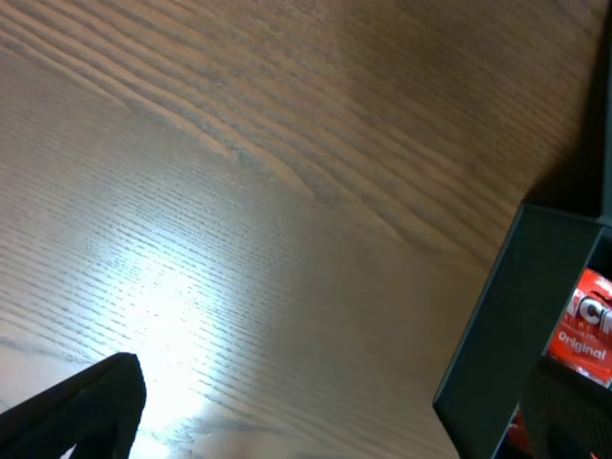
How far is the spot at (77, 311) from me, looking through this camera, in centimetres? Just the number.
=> 30
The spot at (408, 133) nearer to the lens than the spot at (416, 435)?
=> Yes
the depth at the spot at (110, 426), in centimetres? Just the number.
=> 9
